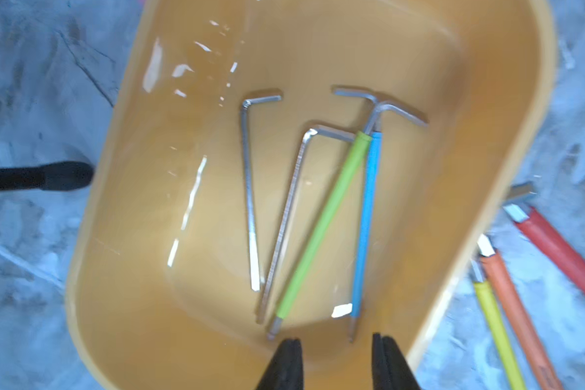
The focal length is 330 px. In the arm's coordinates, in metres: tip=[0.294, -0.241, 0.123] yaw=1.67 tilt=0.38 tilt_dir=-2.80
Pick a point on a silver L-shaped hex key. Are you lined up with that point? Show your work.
Silver L-shaped hex key: pixel (320, 130)
Going straight down, the gripper lands at: (357, 234)
Offset right in the image ≈ -0.021 m
Offset up in the image ≈ 0.059 m
Image right, in the arm's axes = (cos(yaw), sin(yaw)) = (cos(1.67), sin(1.67)) = (-0.099, 0.995)
Image up, in the arm's axes = (-sin(yaw), cos(yaw)) = (-0.995, -0.099)
Move = offset right × image right + offset up × image up = -0.021 × (-0.099, 0.995) + 0.059 × (-0.995, -0.099) = (-0.057, -0.027) m
New position = tip + move = (0.294, -0.241) + (-0.057, -0.027) = (0.237, -0.268) m
Length of the move = √((-0.057)² + (-0.027)²) = 0.063 m
Lined up (within 0.02 m)? 0.063 ≥ 0.02, so no
